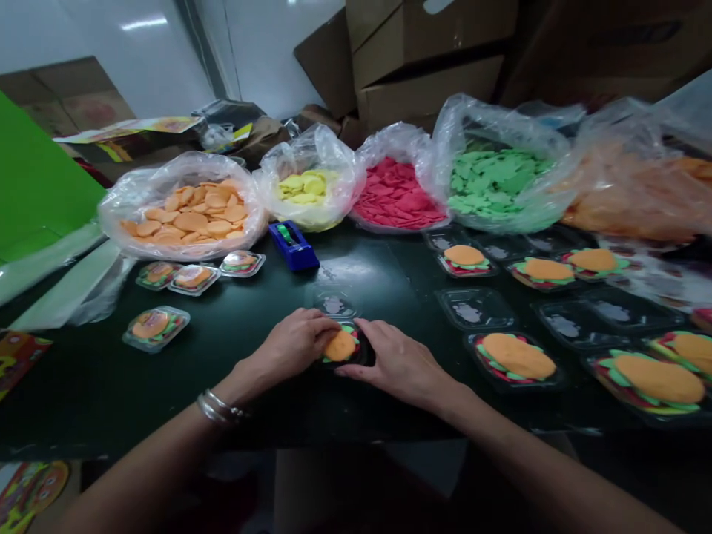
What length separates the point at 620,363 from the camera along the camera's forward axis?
1.087ft

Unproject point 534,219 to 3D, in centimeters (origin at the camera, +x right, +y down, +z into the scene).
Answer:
(33.7, -12.4, 54.2)

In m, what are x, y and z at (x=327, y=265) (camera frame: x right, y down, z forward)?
(-0.062, -0.002, 0.478)

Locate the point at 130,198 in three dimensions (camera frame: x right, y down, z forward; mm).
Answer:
(-629, -254, 530)

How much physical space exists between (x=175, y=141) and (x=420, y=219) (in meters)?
1.10

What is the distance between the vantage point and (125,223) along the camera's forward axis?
0.45 m

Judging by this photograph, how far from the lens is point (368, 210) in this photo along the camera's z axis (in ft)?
1.81

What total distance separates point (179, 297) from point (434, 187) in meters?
0.63

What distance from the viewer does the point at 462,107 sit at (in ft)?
1.82

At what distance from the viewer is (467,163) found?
625 millimetres

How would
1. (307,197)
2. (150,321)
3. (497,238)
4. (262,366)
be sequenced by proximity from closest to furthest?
(262,366), (150,321), (497,238), (307,197)

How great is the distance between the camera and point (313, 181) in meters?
0.63

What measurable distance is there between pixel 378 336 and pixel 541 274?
0.32 meters

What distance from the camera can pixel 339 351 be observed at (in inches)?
11.67

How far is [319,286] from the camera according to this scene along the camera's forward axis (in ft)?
1.33

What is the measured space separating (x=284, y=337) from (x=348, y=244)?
0.36 metres

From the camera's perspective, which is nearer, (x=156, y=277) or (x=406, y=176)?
(x=156, y=277)

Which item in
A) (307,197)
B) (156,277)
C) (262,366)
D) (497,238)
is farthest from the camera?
(307,197)

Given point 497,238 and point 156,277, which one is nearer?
point 156,277

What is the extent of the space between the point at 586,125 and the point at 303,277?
70.6 centimetres

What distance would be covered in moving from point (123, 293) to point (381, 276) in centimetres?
52.0

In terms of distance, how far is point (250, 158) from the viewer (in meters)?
0.92

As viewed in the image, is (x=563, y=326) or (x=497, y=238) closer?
(x=563, y=326)
